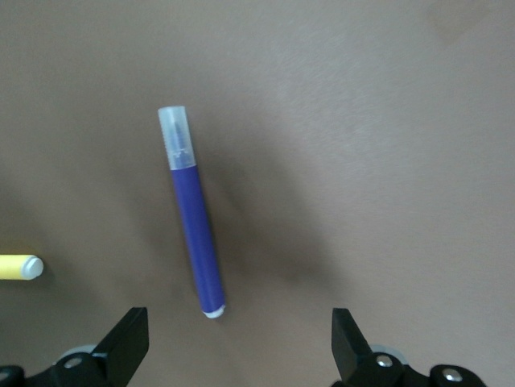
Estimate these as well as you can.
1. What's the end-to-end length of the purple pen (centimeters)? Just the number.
13.7
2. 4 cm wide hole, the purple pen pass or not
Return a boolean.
True
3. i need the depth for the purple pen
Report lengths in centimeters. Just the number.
19.0
